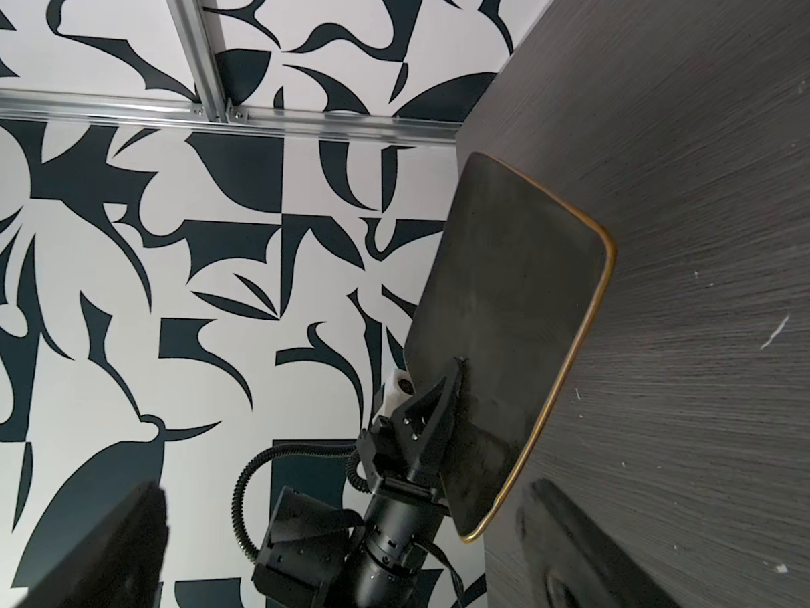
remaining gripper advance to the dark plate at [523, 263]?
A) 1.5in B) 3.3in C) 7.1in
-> C)
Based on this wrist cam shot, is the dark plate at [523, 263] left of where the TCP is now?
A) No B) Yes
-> A)
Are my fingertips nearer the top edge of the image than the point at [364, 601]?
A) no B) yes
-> B)
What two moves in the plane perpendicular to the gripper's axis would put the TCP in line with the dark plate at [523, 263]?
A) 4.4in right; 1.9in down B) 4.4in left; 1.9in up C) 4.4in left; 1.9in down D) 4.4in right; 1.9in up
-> A)
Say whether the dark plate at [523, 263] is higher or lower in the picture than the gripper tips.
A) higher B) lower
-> A)
